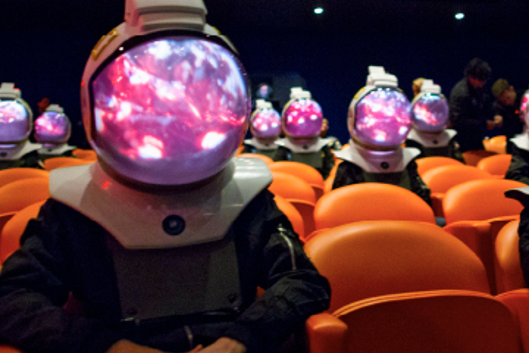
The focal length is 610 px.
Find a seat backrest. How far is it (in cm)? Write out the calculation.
Position in the image: (393, 261)
Opposite edges: (307, 255), (481, 264)
Span in pixels = sqrt((481 - 307)^2 + (264 - 255)^2) = 174 px
Real span ≈ 47.7 cm
Distance = focal length * real span / span in pixels = 610 * 47.7 / 174 = 167.2 cm
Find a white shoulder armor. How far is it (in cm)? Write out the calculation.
Position in the image: (162, 208)
Opposite edges: (50, 196), (271, 181)
Span in pixels = sqrt((271 - 50)^2 + (196 - 181)^2) = 222 px
Real span ≈ 48.8 cm
Distance = focal length * real span / span in pixels = 610 * 48.8 / 222 = 134.1 cm
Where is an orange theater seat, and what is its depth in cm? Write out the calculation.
Position in the image: (369, 205)
Opposite edges: (315, 209), (426, 205)
Span in pixels = sqrt((426 - 315)^2 + (209 - 205)^2) = 111 px
Real span ≈ 42.4 cm
Distance = focal length * real span / span in pixels = 610 * 42.4 / 111 = 233.0 cm
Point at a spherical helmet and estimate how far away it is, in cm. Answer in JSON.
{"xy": [163, 88], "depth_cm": 129.1}
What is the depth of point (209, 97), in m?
1.321
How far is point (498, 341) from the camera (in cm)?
145.3
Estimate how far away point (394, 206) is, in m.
2.320
